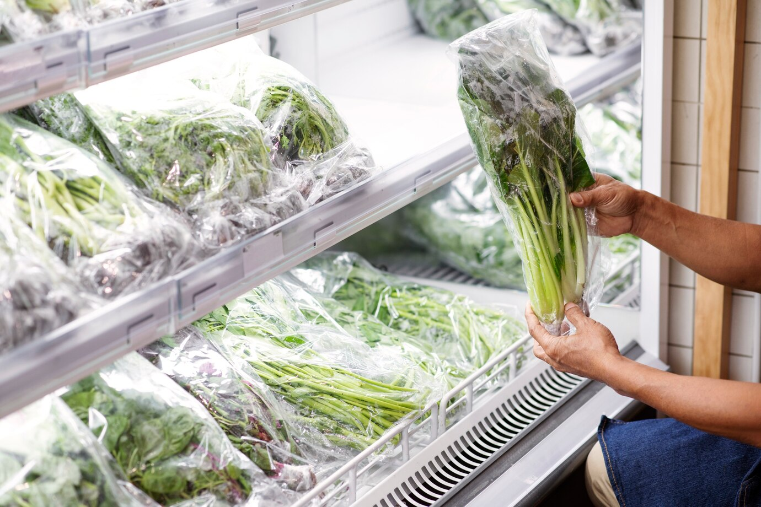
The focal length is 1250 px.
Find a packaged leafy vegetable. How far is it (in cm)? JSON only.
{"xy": [530, 160], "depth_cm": 161.6}
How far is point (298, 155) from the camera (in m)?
1.616
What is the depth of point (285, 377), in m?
1.695
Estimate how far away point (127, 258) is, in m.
1.352
